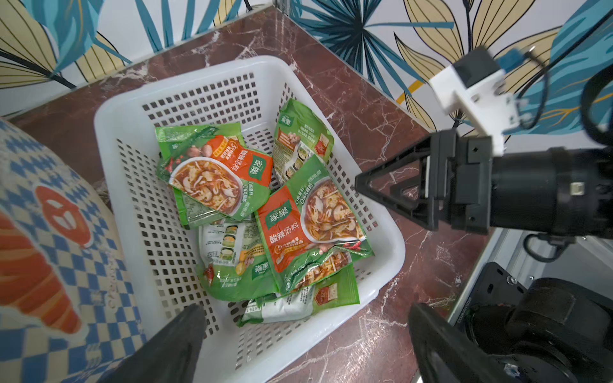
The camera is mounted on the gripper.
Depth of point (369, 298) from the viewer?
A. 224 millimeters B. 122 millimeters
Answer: A.
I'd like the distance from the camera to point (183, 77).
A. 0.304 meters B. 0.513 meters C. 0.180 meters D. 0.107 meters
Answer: A.
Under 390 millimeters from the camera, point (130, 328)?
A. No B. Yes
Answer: B.
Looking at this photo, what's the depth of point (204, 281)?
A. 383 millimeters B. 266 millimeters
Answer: B.
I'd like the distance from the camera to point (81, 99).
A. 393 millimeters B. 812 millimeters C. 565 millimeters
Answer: A.
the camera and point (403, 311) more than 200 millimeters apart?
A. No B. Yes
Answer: B.
